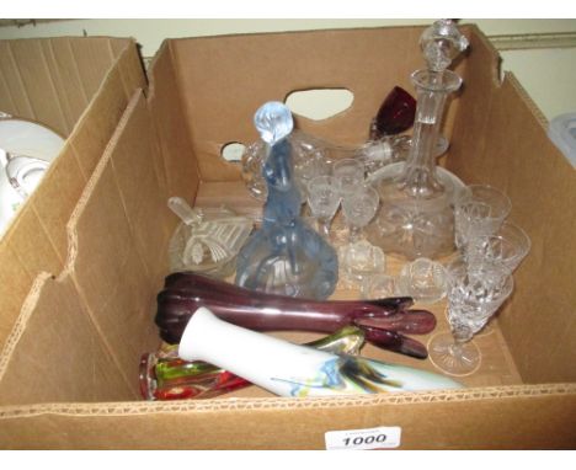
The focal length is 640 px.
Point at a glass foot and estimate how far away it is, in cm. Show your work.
Pixel: (453, 354)
Opposite edges: (428, 343), (479, 366)
Apparent size = sqrt((479 - 428)^2 + (366 - 343)^2) = 56 px
Actual size ≈ 5.8 cm
Distance from the camera = focal length * actual size / apparent size = 640 * 5.8 / 56 = 66.3 cm
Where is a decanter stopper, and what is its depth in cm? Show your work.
Pixel: (442, 44)
Opposite edges: (431, 69), (452, 20)
Apparent size = sqrt((452 - 431)^2 + (69 - 20)^2) = 53 px
Actual size ≈ 5.4 cm
Distance from the camera = focal length * actual size / apparent size = 640 * 5.4 / 53 = 65.2 cm
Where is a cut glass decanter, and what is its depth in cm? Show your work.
Pixel: (419, 175)
Opposite edges: (409, 258), (446, 20)
Apparent size = sqrt((446 - 409)^2 + (258 - 20)^2) = 241 px
Actual size ≈ 27.8 cm
Distance from the camera = focal length * actual size / apparent size = 640 * 27.8 / 241 = 73.8 cm
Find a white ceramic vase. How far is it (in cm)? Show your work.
Pixel: (294, 362)
Opposite edges: (181, 340), (459, 386)
Apparent size = sqrt((459 - 181)^2 + (386 - 340)^2) = 282 px
Actual size ≈ 25.6 cm
Distance from the camera = focal length * actual size / apparent size = 640 * 25.6 / 282 = 58.1 cm
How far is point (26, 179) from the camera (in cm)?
59.0
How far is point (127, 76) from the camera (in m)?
0.663
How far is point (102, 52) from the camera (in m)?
0.704
